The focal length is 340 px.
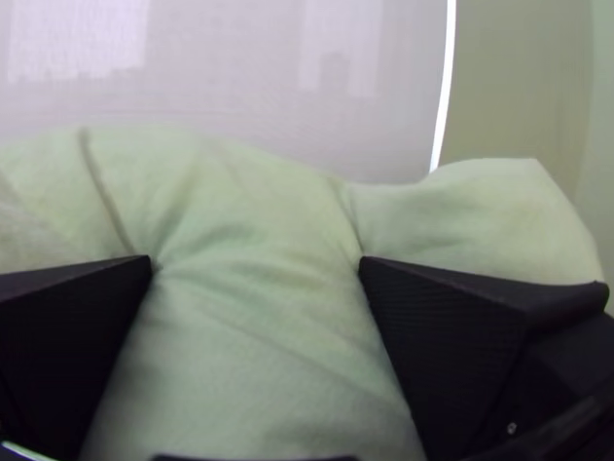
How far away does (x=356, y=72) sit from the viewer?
47.2cm

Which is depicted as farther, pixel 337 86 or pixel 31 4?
pixel 337 86

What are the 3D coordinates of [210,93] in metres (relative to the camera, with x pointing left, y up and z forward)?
(0.124, 0.179, 0.398)

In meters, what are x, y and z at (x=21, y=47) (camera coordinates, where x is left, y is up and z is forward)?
(0.353, 0.220, 0.255)

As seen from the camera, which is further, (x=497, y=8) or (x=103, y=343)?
(x=497, y=8)

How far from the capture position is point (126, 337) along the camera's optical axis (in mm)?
81

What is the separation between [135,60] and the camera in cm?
33.7

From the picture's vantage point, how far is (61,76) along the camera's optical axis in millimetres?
301

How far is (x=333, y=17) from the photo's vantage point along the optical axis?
416mm

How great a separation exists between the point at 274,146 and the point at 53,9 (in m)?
0.371

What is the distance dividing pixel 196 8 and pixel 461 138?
0.536m

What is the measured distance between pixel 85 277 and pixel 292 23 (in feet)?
1.468

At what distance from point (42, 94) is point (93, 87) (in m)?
0.074

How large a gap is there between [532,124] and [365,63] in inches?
17.02

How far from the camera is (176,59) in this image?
35.9 centimetres

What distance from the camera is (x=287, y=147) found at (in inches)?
18.92

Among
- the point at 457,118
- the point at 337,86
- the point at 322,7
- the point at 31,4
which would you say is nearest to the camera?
the point at 31,4

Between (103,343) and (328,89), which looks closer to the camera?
(103,343)

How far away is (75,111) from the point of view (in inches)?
12.97

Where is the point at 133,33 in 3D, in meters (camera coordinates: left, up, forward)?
(0.210, 0.240, 0.319)

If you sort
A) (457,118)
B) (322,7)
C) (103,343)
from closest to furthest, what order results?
(103,343) < (322,7) < (457,118)

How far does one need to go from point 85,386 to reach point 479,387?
8.6 cm

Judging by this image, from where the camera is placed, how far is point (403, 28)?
0.470 meters
